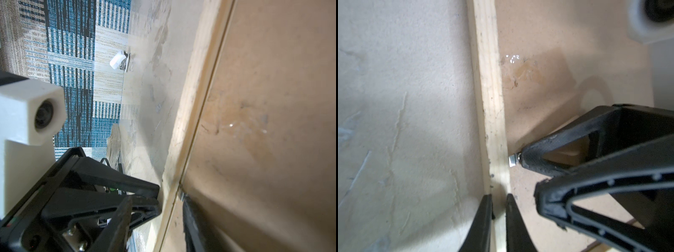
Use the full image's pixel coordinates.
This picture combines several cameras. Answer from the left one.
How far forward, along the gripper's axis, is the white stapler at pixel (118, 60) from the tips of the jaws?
Around 14.5 inches

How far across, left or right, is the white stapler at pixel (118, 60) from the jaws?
Left by 4.1 inches

